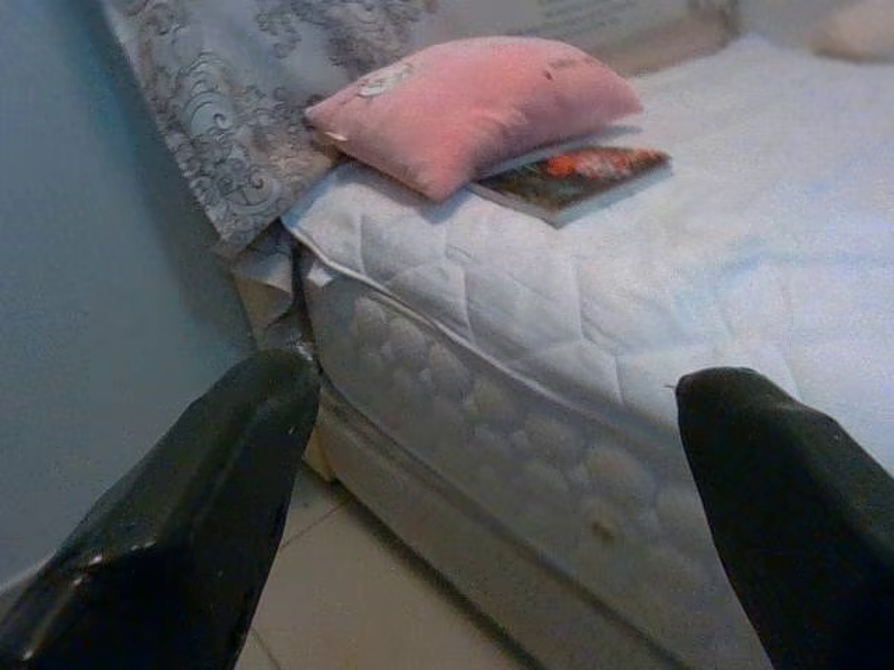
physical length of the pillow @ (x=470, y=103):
34.2 centimetres
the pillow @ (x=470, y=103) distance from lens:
67.0 centimetres
